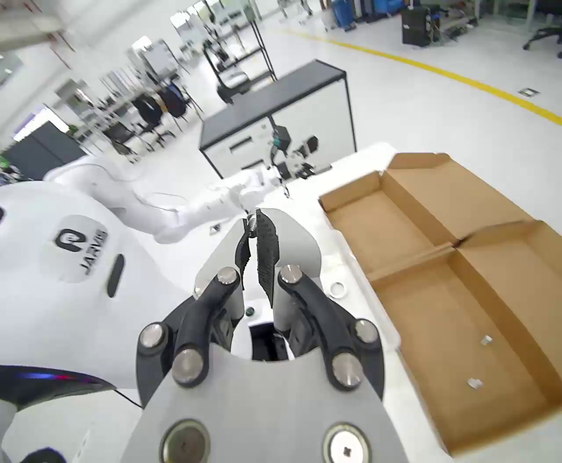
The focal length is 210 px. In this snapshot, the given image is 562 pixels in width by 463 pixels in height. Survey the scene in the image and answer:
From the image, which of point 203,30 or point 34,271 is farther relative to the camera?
point 203,30

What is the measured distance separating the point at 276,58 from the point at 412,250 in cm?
489.9

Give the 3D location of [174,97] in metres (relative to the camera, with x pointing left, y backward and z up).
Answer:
(1.379, -3.009, 1.830)

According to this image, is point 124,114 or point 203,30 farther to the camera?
point 203,30

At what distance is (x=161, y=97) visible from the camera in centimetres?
298.6

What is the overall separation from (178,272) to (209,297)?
211.1 cm

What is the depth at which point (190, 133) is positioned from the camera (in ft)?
11.08

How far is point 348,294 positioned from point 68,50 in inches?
277.07

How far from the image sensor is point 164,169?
9.779ft

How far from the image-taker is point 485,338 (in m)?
0.38

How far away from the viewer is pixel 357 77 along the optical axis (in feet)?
9.47

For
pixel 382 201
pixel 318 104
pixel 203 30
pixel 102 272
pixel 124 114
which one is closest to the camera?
pixel 102 272

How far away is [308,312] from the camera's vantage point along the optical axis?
75 mm

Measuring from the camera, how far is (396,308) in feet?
1.58

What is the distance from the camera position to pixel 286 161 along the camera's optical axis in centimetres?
58.0

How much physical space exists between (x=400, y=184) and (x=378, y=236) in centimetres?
17.2

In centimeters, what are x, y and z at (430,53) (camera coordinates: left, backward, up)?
(-210.5, -249.2, 222.4)

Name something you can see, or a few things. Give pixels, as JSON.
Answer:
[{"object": "small threaded bolt", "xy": [252, 219]}]
